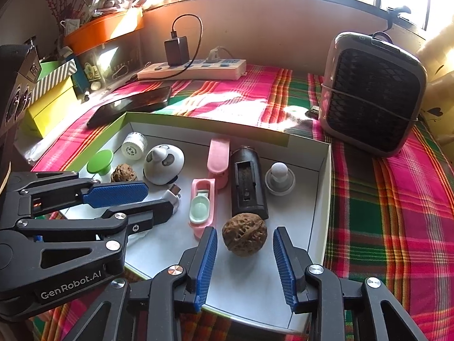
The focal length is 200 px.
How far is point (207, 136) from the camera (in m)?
0.197
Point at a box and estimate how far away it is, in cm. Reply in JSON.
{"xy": [245, 289], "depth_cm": 11.8}
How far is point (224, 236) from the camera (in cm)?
12.5
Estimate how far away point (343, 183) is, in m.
0.177
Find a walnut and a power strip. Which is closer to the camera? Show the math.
Walnut: at (245, 233), depth ≈ 12.0 cm
Power strip: at (226, 68), depth ≈ 33.1 cm
Compare the depths: 12.0 < 33.1
Closer to the camera: walnut
